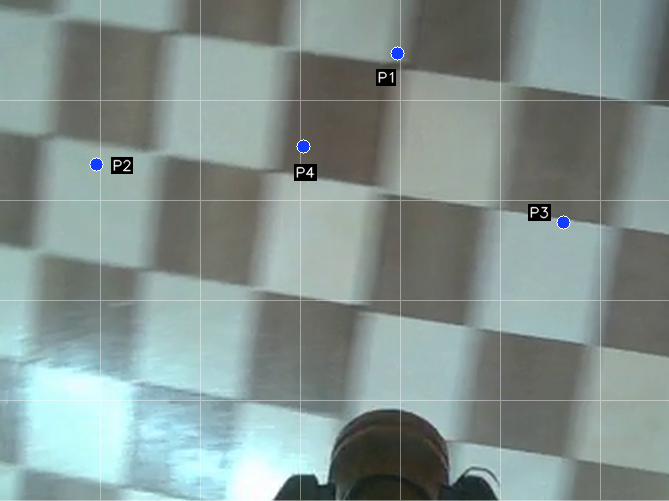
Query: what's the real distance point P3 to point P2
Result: roughly 12.0 cm
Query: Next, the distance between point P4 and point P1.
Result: roughly 3.2 cm
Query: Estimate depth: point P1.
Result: roughly 19.3 cm
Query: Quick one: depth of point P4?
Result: roughly 20.0 cm
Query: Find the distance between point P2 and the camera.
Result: roughly 20.8 cm
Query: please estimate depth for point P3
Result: roughly 19.4 cm
